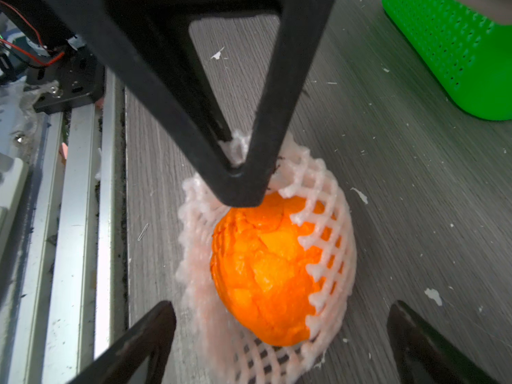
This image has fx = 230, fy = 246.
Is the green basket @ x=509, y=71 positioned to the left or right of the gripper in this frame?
right
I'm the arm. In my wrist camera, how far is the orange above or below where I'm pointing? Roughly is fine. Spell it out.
up: nine millimetres
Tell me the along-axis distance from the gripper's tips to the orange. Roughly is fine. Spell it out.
six millimetres
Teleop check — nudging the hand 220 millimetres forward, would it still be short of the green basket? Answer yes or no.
no
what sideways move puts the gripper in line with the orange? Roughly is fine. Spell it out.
left: nine millimetres
